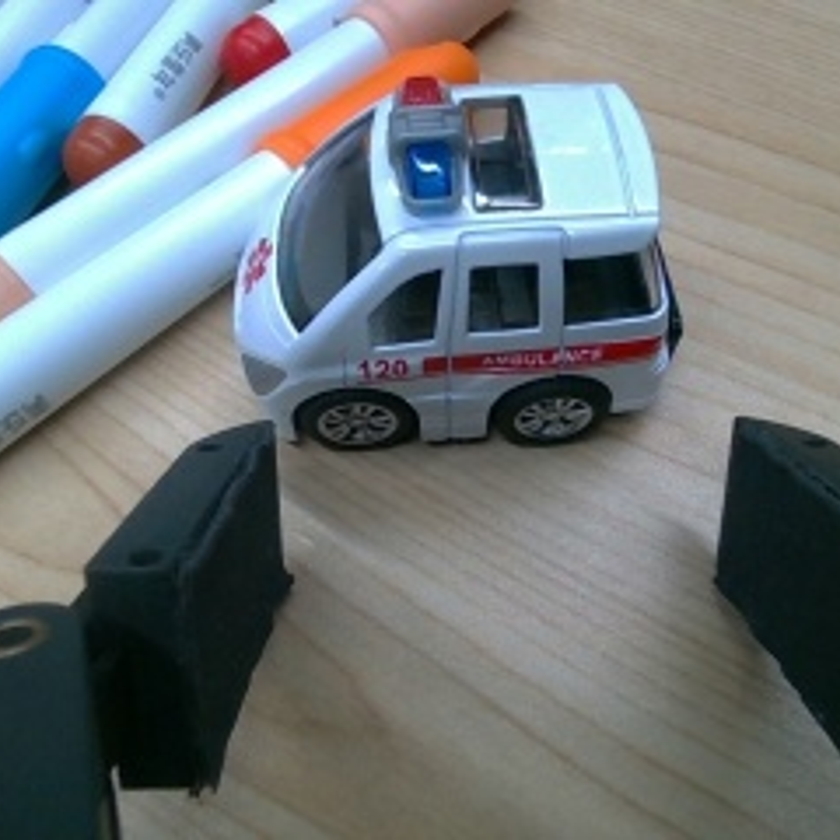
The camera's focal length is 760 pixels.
**Does the ambulance fit in 4 centimetres of space side to side? (yes/no)**
no

**I want to know how far the ambulance is from the camera. I need it in cm. Just the number.**
9.3

**How far are the ambulance at (x=467, y=278) and the orange-capped marker at (x=47, y=351) from each other in cm? Just the number.**
6.9

